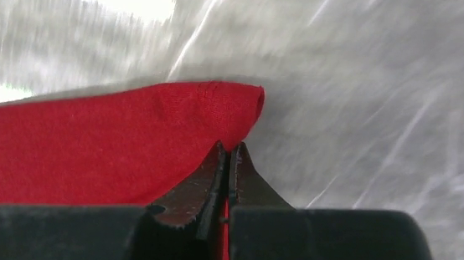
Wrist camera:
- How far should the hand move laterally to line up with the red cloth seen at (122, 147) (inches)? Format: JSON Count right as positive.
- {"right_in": -2.1}
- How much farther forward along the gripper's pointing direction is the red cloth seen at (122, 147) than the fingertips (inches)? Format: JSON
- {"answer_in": 0.3}
